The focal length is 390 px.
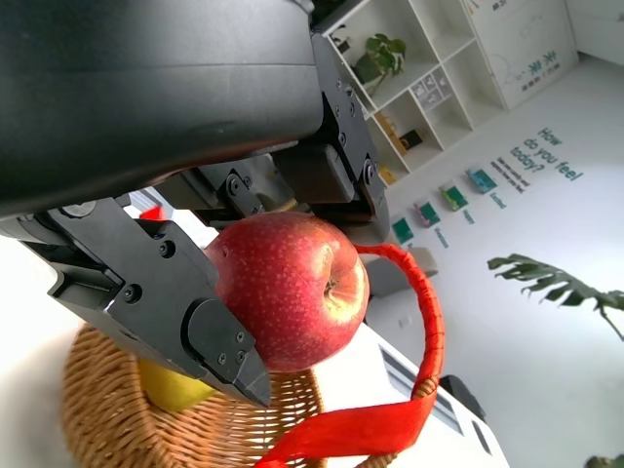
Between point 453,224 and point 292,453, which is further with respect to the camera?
point 453,224

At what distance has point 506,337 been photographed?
8.189ft

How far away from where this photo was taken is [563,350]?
2.265 m

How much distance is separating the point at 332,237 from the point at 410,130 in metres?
4.053

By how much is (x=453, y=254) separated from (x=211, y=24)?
321.3cm

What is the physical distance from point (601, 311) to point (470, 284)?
1.237 m

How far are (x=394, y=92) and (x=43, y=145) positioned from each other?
371.1 cm

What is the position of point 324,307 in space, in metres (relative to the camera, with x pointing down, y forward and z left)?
(0.026, 0.138, -0.002)

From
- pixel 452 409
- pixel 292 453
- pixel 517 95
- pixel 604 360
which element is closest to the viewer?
pixel 292 453

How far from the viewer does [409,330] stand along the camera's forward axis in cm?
291.9

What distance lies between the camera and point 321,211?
0.551ft

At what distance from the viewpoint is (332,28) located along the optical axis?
10.157 feet

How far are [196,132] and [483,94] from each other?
13.405ft

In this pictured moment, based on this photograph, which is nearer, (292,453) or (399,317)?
(292,453)

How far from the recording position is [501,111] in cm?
358.9

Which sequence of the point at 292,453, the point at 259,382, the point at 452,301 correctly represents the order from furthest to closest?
the point at 452,301
the point at 292,453
the point at 259,382

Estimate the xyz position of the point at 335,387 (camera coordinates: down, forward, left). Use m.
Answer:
(0.209, 0.524, -0.025)

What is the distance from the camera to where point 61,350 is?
24.8 centimetres

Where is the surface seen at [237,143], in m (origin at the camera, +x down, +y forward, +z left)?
(-0.018, 0.078, 0.016)

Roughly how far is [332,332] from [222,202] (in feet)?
0.230

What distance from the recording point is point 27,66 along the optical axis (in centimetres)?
5.2

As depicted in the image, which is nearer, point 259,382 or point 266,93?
point 266,93

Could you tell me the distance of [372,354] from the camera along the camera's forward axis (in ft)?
2.301
